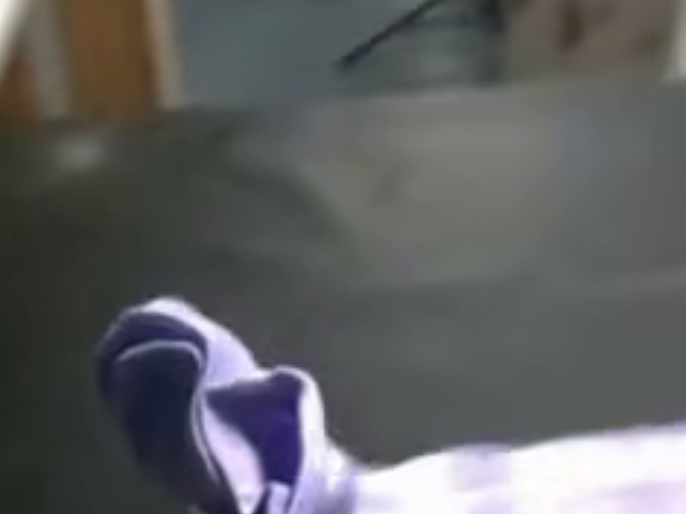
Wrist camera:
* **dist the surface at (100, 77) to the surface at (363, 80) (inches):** 53.8
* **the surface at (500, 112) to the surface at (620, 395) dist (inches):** 9.2
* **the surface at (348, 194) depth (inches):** 20.0
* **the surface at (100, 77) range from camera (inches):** 44.8
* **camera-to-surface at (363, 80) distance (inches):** 96.3
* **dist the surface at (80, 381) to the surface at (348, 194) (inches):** 7.1
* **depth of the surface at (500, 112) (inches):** 22.7
